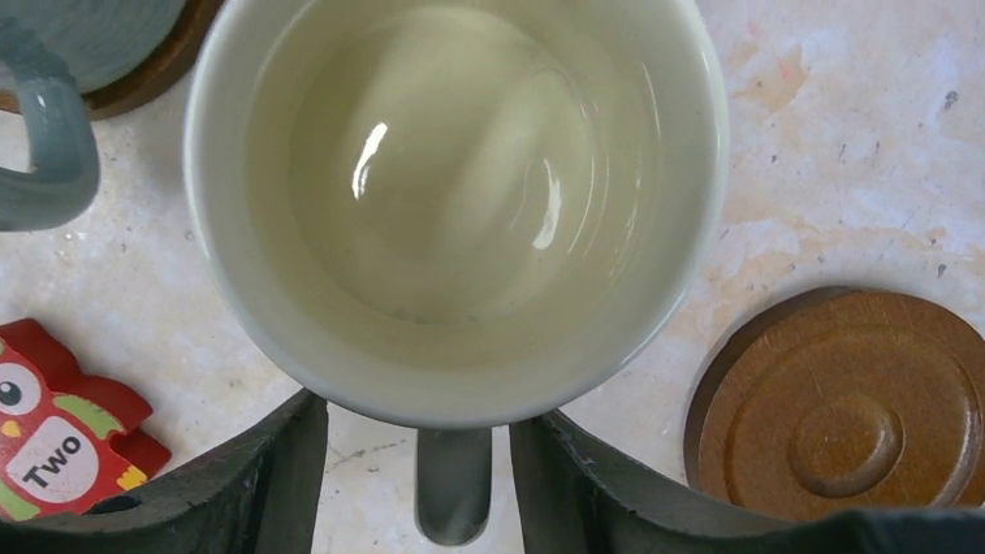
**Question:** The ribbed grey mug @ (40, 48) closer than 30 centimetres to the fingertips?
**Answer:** Yes

